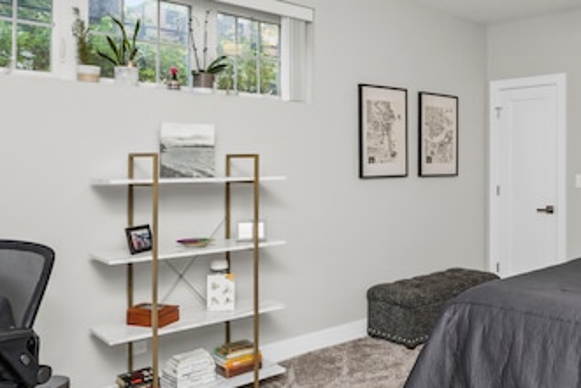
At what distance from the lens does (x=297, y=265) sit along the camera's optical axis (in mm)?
3947

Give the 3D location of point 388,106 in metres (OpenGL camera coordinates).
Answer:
(0.79, 0.70, -4.36)

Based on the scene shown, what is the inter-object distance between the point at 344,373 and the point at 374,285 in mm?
942

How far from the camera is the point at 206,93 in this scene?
350cm

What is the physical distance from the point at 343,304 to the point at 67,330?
6.10 feet

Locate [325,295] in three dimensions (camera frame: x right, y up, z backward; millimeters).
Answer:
(272, -736, -4094)

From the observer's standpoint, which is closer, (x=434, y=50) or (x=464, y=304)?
(x=464, y=304)

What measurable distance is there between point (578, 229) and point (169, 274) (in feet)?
10.8

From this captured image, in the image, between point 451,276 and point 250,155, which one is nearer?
point 250,155

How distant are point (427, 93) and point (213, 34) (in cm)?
192

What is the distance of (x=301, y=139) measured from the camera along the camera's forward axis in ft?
12.9

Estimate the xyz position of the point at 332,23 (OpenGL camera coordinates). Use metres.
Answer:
(0.32, 1.24, -4.04)

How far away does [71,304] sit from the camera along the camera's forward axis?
312 centimetres

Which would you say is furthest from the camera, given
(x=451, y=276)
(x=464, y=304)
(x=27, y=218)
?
(x=451, y=276)

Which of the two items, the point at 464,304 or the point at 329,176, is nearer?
the point at 464,304

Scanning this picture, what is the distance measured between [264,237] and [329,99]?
45.2 inches

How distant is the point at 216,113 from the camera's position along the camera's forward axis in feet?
11.6

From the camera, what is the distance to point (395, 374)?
348cm

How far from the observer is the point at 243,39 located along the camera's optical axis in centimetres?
380

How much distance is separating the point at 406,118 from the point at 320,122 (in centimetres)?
89

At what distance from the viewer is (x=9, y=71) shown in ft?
9.98

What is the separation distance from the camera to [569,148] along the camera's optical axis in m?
4.46

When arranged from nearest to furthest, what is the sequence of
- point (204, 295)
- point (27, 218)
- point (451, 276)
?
point (27, 218) → point (204, 295) → point (451, 276)
